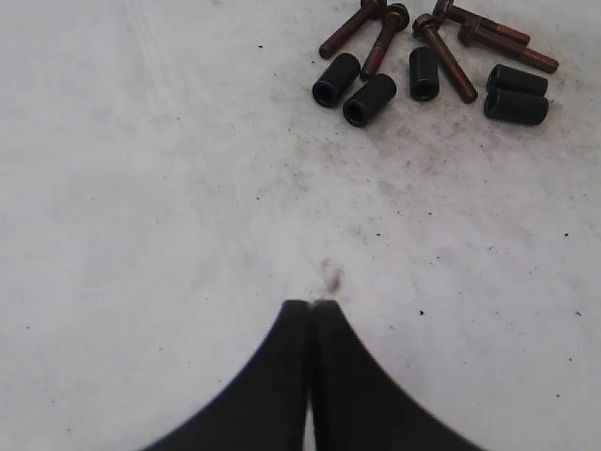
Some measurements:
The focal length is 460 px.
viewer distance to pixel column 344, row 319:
10.4 centimeters
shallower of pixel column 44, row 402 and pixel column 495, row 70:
pixel column 44, row 402
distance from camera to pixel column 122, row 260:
20.0 centimeters
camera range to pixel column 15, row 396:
16.4 centimeters
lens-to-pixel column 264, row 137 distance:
25.5 centimeters
